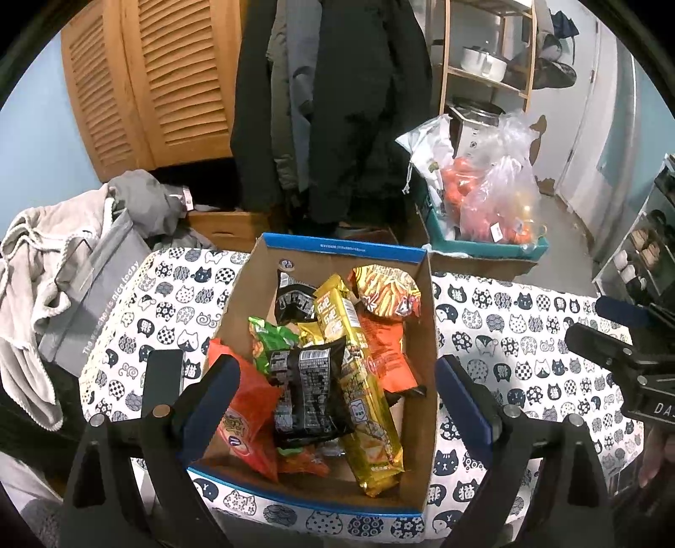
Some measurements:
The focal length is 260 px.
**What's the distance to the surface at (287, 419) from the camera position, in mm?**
226

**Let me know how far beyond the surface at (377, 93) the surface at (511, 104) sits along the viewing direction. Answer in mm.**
267

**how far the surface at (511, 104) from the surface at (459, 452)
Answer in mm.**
1181

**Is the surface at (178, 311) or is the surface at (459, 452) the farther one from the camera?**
surface at (178, 311)

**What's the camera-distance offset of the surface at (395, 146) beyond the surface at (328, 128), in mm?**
109

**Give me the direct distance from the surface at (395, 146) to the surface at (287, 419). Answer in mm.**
591

